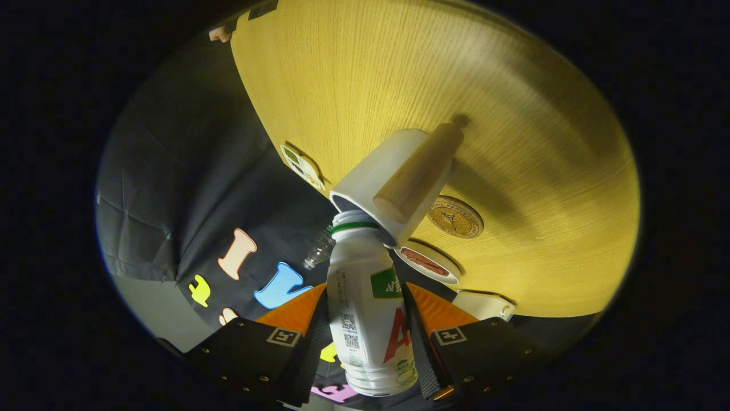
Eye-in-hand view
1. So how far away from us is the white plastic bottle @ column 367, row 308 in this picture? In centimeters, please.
Approx. 9.9 centimetres
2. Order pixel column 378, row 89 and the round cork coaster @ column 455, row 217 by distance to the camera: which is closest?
Pixel column 378, row 89
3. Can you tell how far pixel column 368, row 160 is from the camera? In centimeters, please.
Approx. 12.9 centimetres
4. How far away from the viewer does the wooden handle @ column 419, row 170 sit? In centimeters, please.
Approx. 8.6 centimetres
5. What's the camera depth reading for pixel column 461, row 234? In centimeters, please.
Approx. 22.3 centimetres
